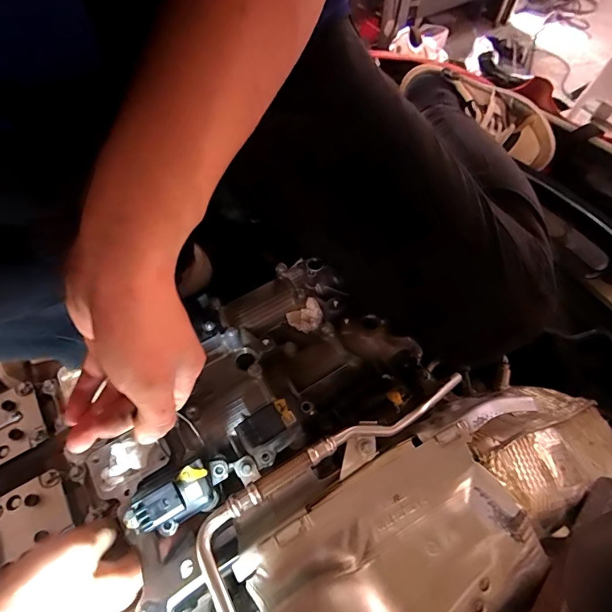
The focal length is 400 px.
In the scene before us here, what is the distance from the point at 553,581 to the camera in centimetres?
31.2

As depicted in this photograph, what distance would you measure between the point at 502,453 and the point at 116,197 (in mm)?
353

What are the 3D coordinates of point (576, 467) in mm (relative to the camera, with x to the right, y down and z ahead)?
(265, 158, 396)

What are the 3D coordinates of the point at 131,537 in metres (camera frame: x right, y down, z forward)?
(-0.139, 0.185, 0.323)

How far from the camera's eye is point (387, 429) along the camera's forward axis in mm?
331

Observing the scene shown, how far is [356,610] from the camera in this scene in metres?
0.265

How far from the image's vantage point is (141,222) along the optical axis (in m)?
0.201

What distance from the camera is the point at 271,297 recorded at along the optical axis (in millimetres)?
482

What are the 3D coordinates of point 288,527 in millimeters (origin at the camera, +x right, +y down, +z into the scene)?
(-13, 166, 303)

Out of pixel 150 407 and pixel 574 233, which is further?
pixel 574 233

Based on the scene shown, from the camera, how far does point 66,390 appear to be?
395mm

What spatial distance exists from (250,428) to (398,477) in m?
0.126

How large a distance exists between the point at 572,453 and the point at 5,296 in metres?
0.497

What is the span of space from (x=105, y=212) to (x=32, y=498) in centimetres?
28.2

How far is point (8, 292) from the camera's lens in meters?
0.224

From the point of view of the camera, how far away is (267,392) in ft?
1.338

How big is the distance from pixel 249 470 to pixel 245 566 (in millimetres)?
79

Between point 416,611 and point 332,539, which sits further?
point 332,539

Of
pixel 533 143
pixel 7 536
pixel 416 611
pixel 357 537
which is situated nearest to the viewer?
pixel 416 611

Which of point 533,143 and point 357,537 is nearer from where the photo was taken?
point 357,537

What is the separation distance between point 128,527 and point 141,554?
0.024 m

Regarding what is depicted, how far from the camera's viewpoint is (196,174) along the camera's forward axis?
0.700 feet

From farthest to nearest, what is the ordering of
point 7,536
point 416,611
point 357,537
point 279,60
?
point 7,536 → point 357,537 → point 416,611 → point 279,60
